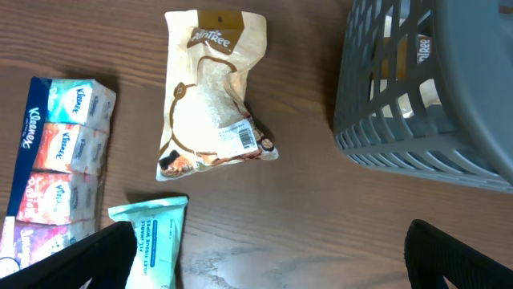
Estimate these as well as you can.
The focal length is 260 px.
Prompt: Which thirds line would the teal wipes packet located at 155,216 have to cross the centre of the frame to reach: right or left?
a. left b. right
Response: b. right

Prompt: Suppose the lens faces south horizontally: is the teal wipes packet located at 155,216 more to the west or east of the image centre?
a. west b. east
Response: b. east

